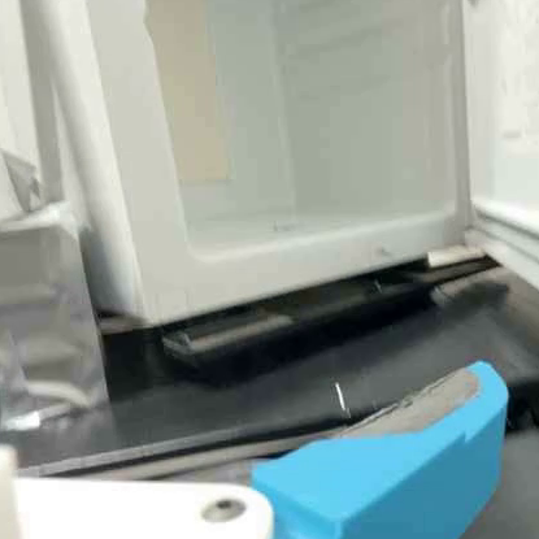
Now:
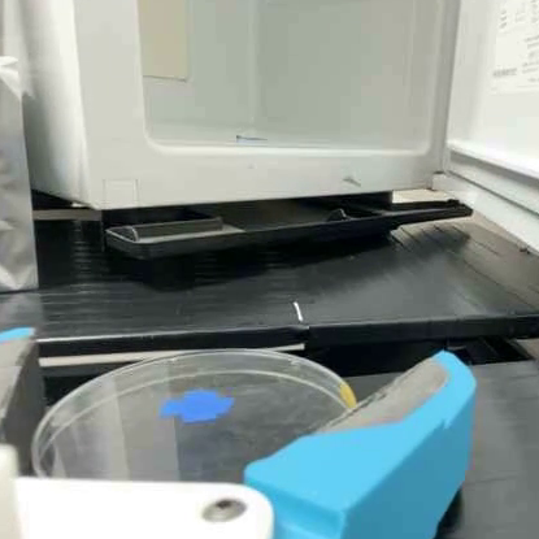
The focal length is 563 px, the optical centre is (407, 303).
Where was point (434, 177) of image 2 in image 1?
[465, 233]
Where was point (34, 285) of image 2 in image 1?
[105, 400]
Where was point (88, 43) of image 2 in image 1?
[131, 179]
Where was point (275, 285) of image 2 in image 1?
[319, 368]
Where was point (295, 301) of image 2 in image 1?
[337, 384]
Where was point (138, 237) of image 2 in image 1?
[190, 341]
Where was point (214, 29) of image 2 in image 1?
[249, 128]
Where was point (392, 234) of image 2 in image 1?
[431, 297]
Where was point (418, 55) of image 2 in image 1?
[434, 124]
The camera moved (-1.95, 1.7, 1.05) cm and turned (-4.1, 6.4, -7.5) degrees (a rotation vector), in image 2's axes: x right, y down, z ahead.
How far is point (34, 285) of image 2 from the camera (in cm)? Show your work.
Same point in image 1: (105, 400)
Lens distortion: too large to triangulate
Depth by eye ≈ 31.3 cm
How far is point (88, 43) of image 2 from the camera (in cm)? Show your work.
Same point in image 1: (131, 179)
Lens distortion: small
Corrected for the turn = (131, 179) rotated by (4.1, -6.4, 7.5) degrees = (65, 84)
Parallax in y = 84 − 43 = 41 px
Pixels from centre = 84 − 303 = -219 px
Depth = (focal length × move down − pixels from centre × move ahead) / parallax = (563 × 1.7 − (-219) × 1.05) / 41 = (957.1 − (-229.95)) / 41 = 1187.05 / 41 = 29.0 cm
